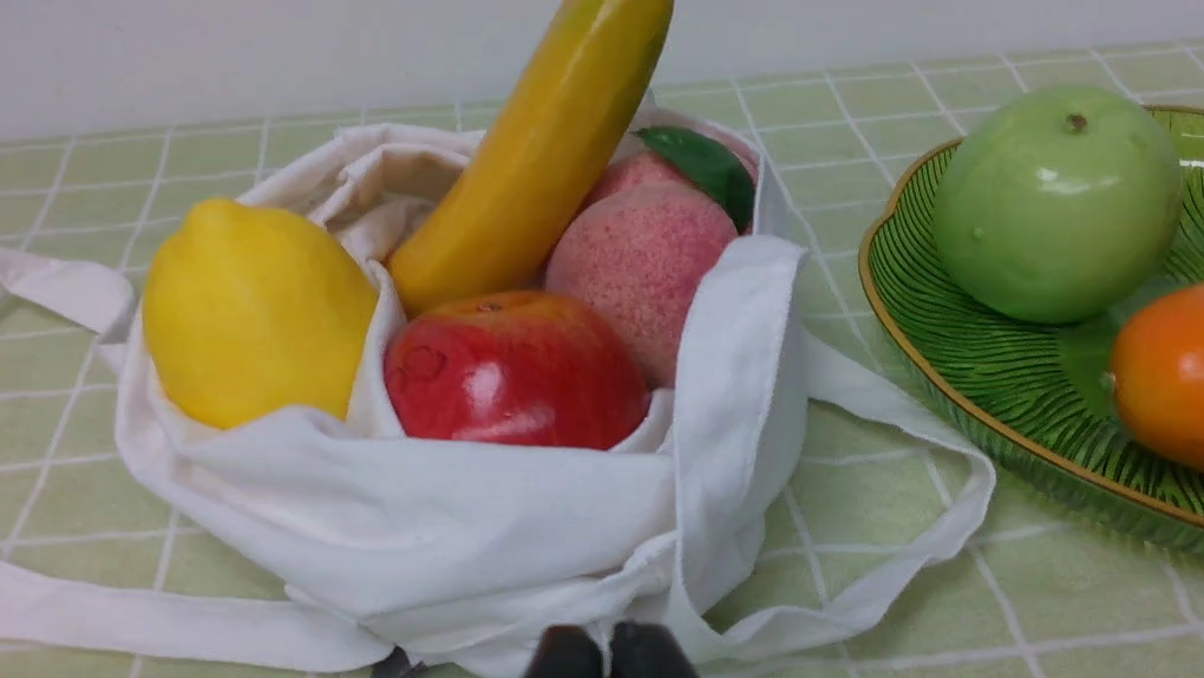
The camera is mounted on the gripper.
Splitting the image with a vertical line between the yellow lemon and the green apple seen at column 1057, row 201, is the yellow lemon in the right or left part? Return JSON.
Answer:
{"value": "left"}
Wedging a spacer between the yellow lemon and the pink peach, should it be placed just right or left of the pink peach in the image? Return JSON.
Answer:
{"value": "left"}
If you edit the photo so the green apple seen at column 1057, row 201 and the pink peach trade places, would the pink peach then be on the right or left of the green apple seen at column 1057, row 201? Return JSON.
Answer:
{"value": "right"}
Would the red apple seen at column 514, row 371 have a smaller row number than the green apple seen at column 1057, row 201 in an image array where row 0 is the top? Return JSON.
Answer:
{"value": "no"}
